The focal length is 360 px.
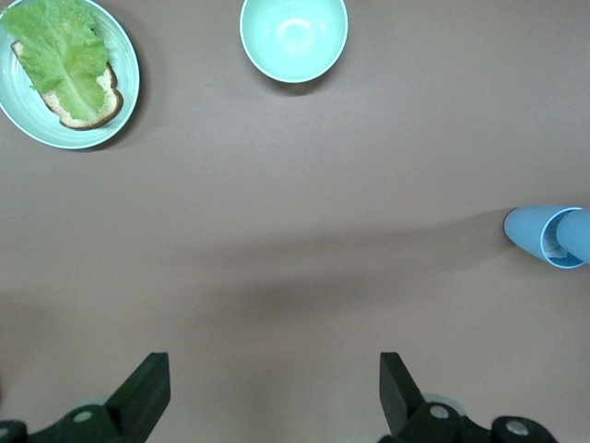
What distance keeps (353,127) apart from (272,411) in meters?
0.47

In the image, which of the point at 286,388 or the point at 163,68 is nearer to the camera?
the point at 163,68

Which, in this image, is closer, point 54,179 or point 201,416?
point 54,179

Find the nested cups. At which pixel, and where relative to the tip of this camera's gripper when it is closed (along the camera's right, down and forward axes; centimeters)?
(552, 236), offset (33.2, -4.8, 28.3)

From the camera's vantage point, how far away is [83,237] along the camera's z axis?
0.53 metres

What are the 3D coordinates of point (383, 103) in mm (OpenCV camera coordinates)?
(122, -172, 504)

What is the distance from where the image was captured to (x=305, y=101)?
19.77 inches

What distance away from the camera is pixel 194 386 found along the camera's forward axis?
582 mm

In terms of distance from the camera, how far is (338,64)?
49.3 cm

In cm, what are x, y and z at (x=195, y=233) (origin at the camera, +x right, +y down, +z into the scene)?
(-15.3, 1.3, 53.5)

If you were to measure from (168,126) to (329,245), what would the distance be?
0.29 meters

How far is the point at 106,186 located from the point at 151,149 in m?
0.09

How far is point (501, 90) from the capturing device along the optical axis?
50.3 centimetres

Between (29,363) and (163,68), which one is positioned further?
(29,363)

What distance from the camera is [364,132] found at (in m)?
0.51

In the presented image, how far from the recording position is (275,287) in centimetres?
55.2

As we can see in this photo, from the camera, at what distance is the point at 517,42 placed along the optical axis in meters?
0.49

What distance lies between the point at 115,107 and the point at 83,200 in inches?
5.77
